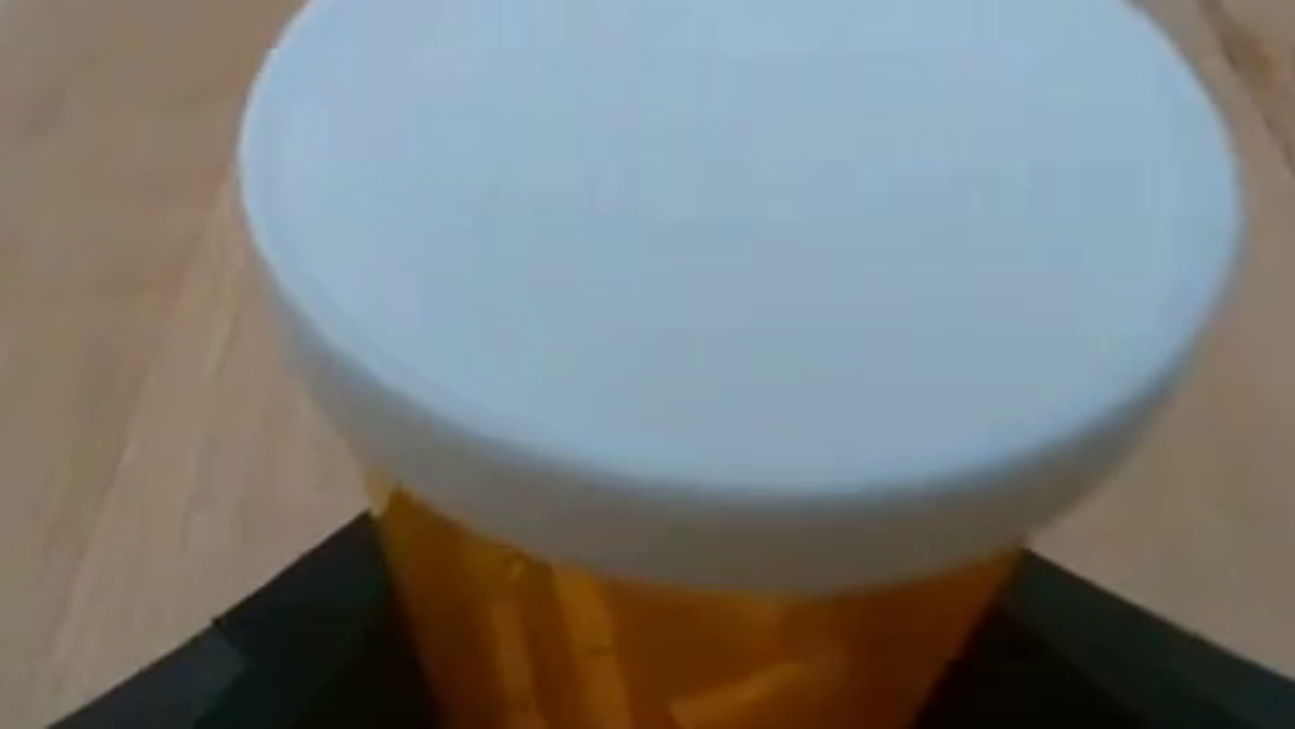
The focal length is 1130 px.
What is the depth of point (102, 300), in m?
0.13
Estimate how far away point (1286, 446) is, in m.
0.11
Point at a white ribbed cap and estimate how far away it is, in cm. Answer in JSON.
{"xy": [741, 178], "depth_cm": 4.8}
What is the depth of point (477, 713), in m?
0.07
